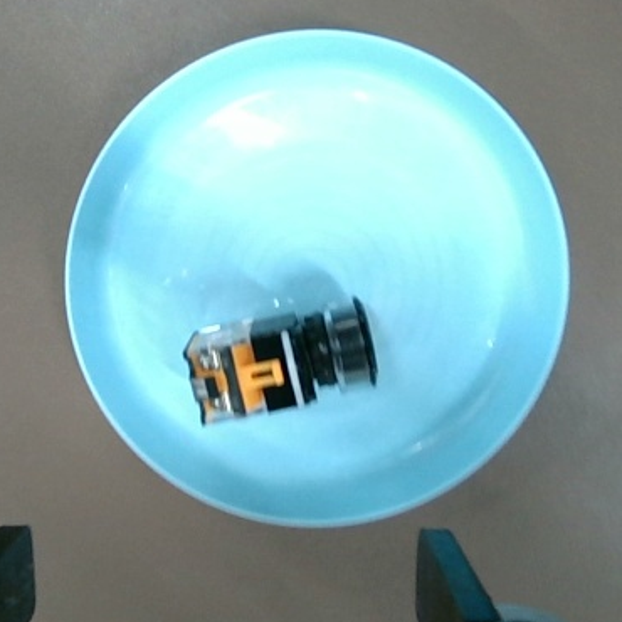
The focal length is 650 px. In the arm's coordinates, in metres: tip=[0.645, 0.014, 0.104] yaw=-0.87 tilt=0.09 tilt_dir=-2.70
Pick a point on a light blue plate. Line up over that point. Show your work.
Light blue plate: at (306, 168)
Going straight down, the gripper lands at: (246, 426)
Gap right in the picture ~ 0.025 m
Gap up in the picture ~ 0.102 m
Picture right, in the arm's axes = (cos(yaw), sin(yaw)) = (cos(-0.87), sin(-0.87)) = (0.645, -0.764)
Picture up, in the arm's axes = (-sin(yaw), cos(yaw)) = (0.764, 0.645)
Move = gap right * picture right + gap up * picture up = 0.025 * (0.645, -0.764) + 0.102 * (0.764, 0.645) = (0.094, 0.047) m
New position = tip + move = (0.645, 0.014) + (0.094, 0.047) = (0.739, 0.061) m
Distance to move = sqrt(0.094**2 + 0.047**2) = 0.105 m
Lined up before the move (within 0.02 m)? 0.105 >= 0.02, so no
